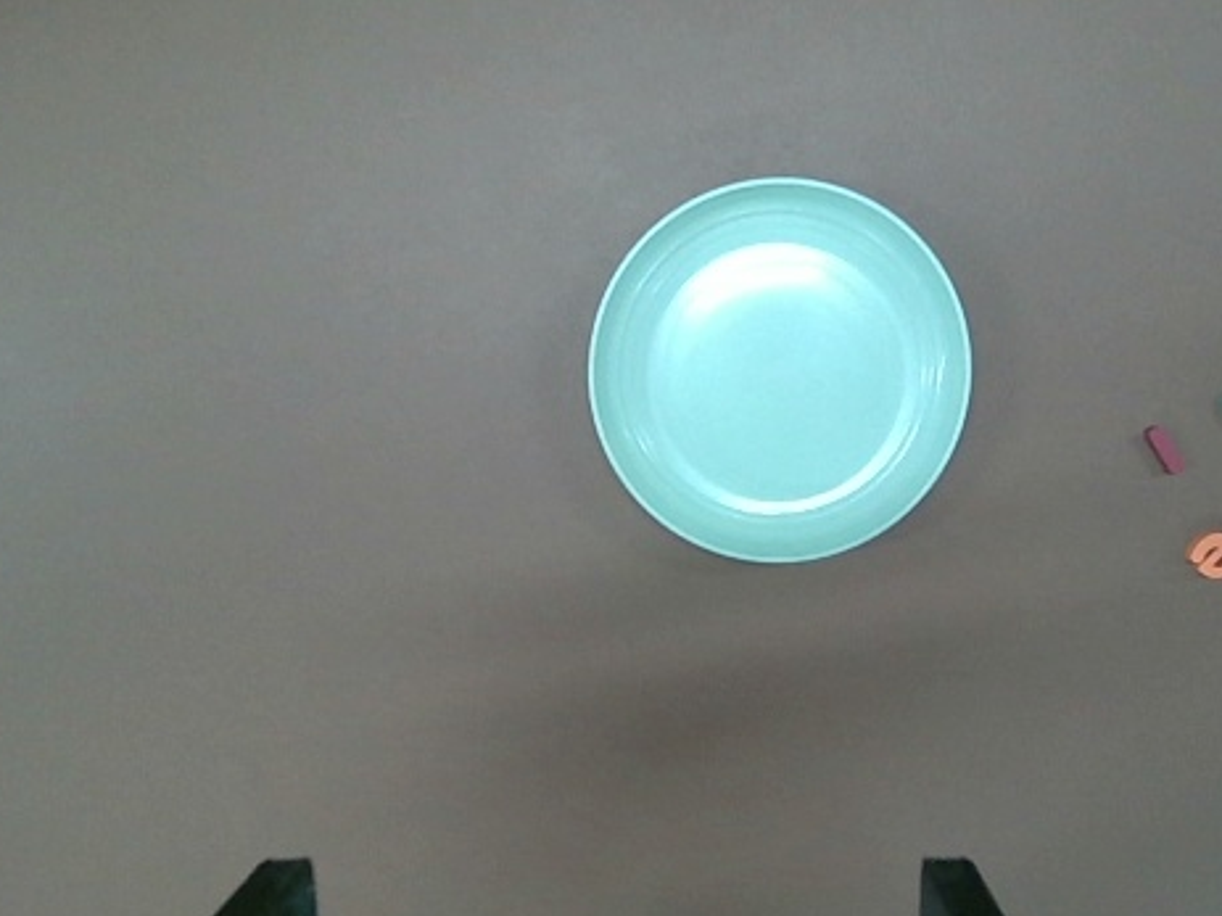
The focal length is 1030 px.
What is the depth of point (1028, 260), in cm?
54.0
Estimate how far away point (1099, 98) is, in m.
0.526
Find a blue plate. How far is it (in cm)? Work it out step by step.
Position in the image: (779, 349)
Endpoints: (589, 370), (969, 370)
Span in the image = 969 - 589 = 380 px
Physical span ~ 19.5 cm
Distance = focal length * physical span / span in the image = 1030 * 19.5 / 380 = 52.9 cm
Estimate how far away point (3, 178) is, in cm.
54.5
